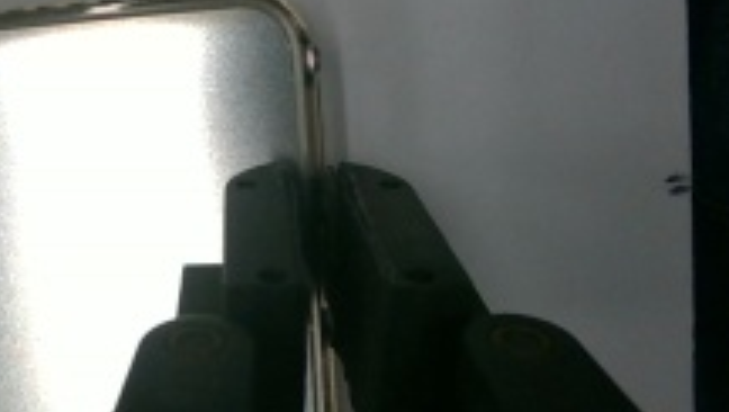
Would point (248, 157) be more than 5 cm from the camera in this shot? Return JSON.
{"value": true}
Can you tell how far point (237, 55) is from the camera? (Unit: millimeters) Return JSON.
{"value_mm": 108}
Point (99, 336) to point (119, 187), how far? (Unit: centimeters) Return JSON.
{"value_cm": 2.5}
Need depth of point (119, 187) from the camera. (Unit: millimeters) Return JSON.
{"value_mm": 111}
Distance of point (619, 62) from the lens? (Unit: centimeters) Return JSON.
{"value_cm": 10.8}
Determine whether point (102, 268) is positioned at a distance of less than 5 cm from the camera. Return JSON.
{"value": false}
